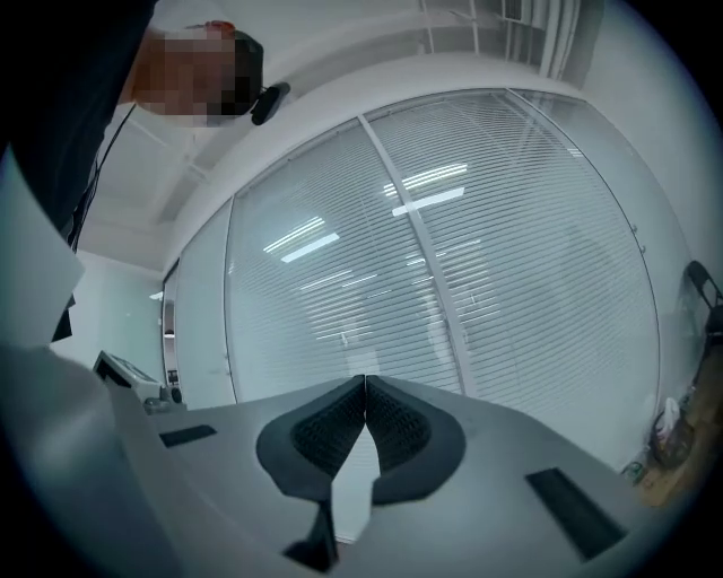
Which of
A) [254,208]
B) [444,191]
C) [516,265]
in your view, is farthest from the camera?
[254,208]

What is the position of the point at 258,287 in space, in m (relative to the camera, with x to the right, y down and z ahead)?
(-0.466, -0.011, 0.686)

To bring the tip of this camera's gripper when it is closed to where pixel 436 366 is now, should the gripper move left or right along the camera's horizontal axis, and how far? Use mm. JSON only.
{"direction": "right", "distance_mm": 215}

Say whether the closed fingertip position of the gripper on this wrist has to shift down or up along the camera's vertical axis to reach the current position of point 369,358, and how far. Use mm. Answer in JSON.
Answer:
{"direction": "down", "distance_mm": 158}

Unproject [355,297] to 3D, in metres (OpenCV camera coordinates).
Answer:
(-0.026, 0.025, 0.546)

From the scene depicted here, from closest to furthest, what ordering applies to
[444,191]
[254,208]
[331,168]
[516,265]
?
[516,265], [444,191], [331,168], [254,208]

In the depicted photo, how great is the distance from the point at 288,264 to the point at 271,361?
0.40m

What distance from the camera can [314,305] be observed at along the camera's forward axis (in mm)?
585

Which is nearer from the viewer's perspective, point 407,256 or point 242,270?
point 407,256

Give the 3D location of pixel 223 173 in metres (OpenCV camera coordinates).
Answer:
(-1.278, -1.063, 1.109)

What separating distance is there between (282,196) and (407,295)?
756mm

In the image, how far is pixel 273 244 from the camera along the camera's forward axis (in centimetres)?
69.8

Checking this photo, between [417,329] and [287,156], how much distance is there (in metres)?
1.14

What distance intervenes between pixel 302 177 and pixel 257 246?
40.5 cm

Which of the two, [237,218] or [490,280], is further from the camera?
[237,218]

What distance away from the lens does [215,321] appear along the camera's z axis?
762 mm

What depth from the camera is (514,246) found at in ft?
1.36

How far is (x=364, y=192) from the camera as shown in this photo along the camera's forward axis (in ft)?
1.98

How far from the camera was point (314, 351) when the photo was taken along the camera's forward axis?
0.56m

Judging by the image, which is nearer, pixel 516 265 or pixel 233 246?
pixel 516 265

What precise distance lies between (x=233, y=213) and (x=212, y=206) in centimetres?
44.2

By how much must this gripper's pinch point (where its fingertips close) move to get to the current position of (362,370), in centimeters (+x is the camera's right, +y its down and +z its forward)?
(0.3, 20.0, 39.5)

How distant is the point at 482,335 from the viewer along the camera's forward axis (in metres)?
0.41

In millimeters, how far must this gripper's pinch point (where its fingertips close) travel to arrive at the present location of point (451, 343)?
429

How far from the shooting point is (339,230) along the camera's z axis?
606 millimetres

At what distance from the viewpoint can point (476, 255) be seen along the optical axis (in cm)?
45.1

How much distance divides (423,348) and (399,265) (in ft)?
0.84
